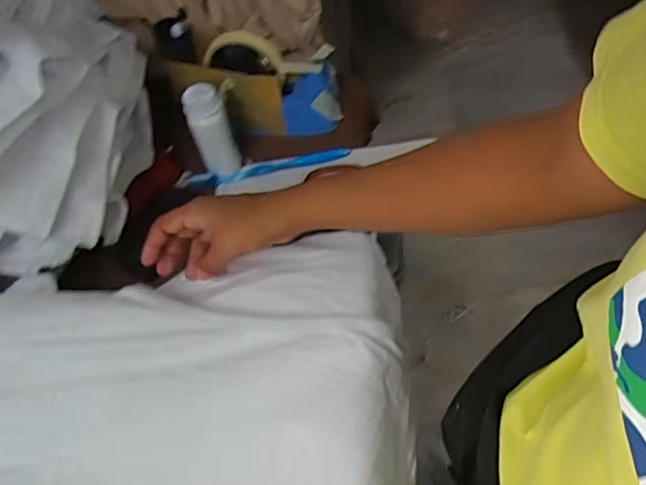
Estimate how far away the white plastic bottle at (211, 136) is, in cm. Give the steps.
Opposite edges: (196, 83), (226, 179)
Real size ≈ 10.6 cm
Size in the image = √((226 - 196)² + (179 - 83)²) = 101 px
Focal length ≈ 540 px
Distance from the camera = focal length × real size / size in the image = 540 × 10.6 / 101 = 56.7 cm
